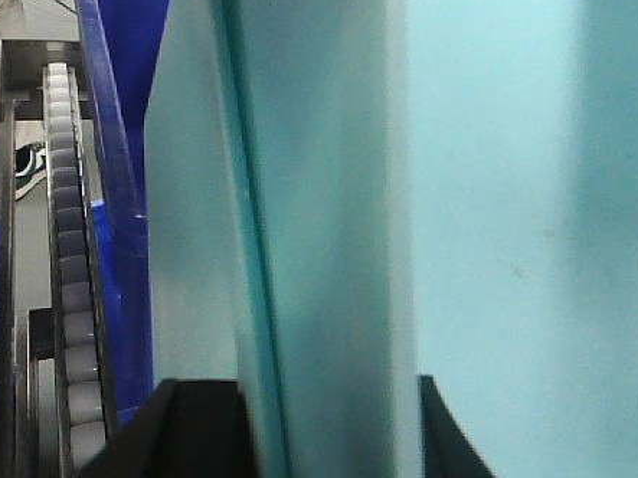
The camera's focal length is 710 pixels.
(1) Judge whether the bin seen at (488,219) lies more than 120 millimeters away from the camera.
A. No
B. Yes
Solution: B
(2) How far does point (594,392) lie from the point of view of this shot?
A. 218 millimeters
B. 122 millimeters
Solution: A
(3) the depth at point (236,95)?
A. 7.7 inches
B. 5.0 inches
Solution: B
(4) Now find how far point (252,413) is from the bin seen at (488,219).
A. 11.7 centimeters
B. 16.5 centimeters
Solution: A
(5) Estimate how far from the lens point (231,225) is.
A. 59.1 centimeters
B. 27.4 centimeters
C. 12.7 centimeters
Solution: C
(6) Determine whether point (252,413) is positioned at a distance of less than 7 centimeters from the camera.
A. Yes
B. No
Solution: B
